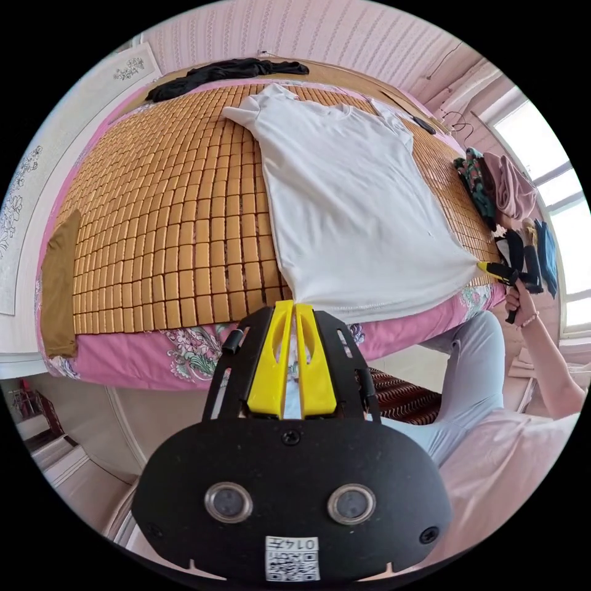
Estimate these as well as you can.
Depth of the surface at <425, 183> from the viewer? Use m. 0.370 meters
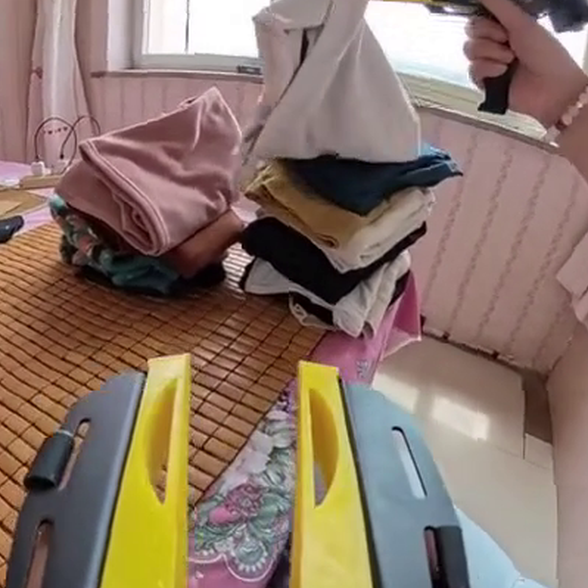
Depth of the surface at <270, 541> from the viewer? Use m. 0.451 meters
